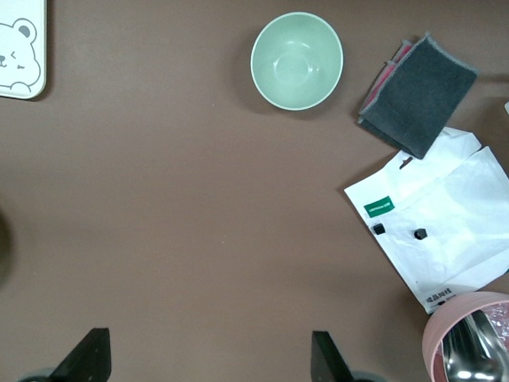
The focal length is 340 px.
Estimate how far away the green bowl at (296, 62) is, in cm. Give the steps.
Real size ≈ 12.0 cm
Edge pixels: (251, 61), (342, 61)
Size in pixels = 342 − 251 = 91 px
Distance from the camera = focal length × real size ÷ size in pixels = 340 × 12.0 ÷ 91 = 44.8 cm
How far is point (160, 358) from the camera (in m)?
0.619
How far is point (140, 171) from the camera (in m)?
0.540
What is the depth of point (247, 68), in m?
0.500
